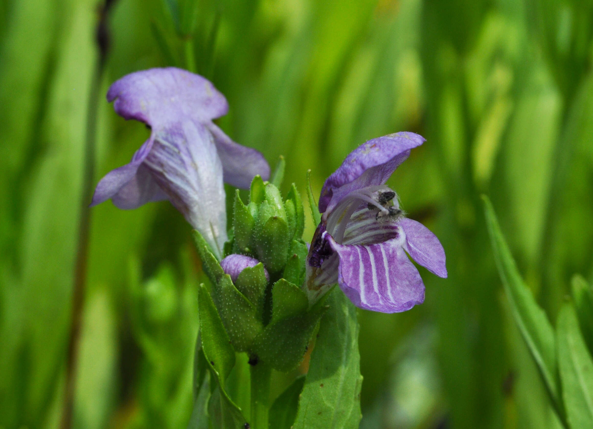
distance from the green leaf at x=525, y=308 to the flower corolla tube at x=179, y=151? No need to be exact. 5cm
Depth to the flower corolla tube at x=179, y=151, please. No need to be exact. 12cm
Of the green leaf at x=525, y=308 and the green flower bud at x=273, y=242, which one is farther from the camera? the green leaf
